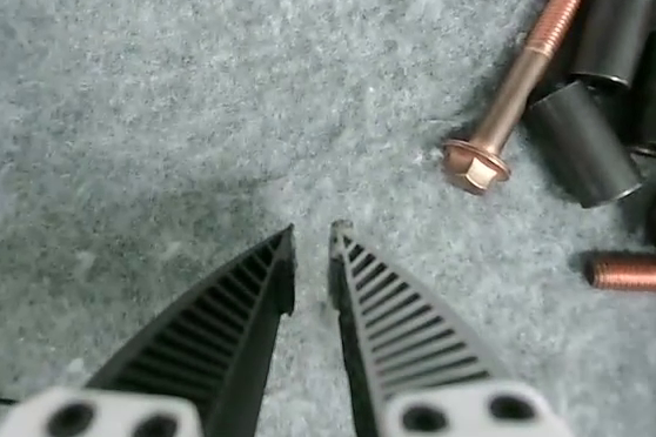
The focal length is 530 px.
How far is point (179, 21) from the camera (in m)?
0.18
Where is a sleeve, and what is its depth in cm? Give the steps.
Location: (578, 141)
Edges: (547, 95), (613, 201)
Size in the image = sqrt((613 - 547)^2 + (201 - 95)^2) = 125 px
Actual size: about 3.4 cm
Depth = focal length * actual size / size in the image = 530 * 3.4 / 125 = 14.4 cm
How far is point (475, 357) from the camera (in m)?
0.09
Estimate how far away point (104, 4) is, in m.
0.18
